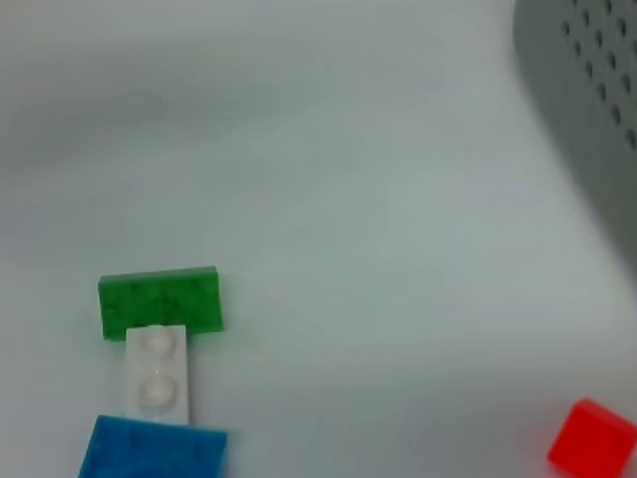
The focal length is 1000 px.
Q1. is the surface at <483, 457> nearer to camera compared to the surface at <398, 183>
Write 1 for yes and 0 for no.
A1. 1

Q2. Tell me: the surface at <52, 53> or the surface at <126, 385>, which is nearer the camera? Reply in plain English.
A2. Of the surface at <52, 53> and the surface at <126, 385>, the one in front from the camera's view is the surface at <126, 385>.

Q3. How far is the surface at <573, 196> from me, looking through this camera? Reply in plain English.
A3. Looking through the camera, the surface at <573, 196> is about 12.1 inches away.

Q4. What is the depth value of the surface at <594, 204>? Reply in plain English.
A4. Judging by eye, the surface at <594, 204> is 11.7 inches from the camera.

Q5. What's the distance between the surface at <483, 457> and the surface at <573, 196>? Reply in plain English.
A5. Straight-line distance, the surface at <483, 457> to the surface at <573, 196>: 3.9 inches.

